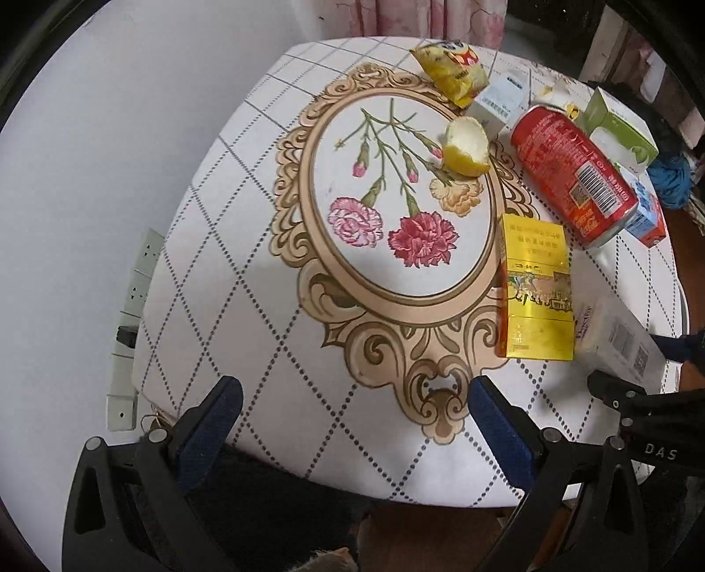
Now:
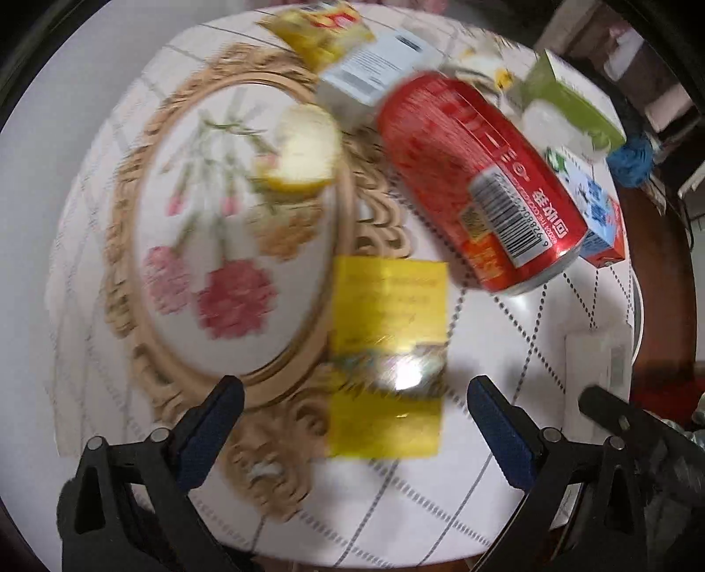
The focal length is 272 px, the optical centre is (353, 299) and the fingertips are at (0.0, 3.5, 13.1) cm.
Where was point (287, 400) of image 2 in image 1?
[467, 315]
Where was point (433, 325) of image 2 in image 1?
[561, 261]
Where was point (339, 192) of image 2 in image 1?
[490, 177]
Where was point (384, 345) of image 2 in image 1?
[536, 270]
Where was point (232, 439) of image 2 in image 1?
[416, 354]
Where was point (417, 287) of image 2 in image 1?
[549, 237]
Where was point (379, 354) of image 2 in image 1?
[534, 276]
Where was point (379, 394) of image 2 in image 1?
[538, 303]
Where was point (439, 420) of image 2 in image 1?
[571, 330]
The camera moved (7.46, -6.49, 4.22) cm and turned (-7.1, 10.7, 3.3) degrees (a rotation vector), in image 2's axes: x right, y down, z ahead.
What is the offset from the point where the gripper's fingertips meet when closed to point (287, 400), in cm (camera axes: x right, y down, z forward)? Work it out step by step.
In image 1: (467, 315)
Lens distortion: too large to triangulate
Estimated depth ~ 12.9 cm
Right of the camera ~ -3.4 cm
Down from the camera ~ 5.1 cm
From the fingertips = (right, down, depth) - fingertips = (-3.4, 5.1, 12.9) - (0.0, 3.5, 13.1) = (-3.4, 1.6, -0.2) cm
Between the fingers? maybe
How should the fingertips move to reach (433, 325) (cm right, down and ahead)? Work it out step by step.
In image 1: (561, 261)
Lens distortion: too large to triangulate
Estimated depth ~ 13.1 cm
Right of the camera ~ 4.0 cm
Down from the camera ~ 1.3 cm
From the fingertips = (right, down, depth) - fingertips = (4.0, 1.3, 13.1) - (0.0, 3.5, 13.1) = (4.0, -2.2, 0.0) cm
Between the fingers? no
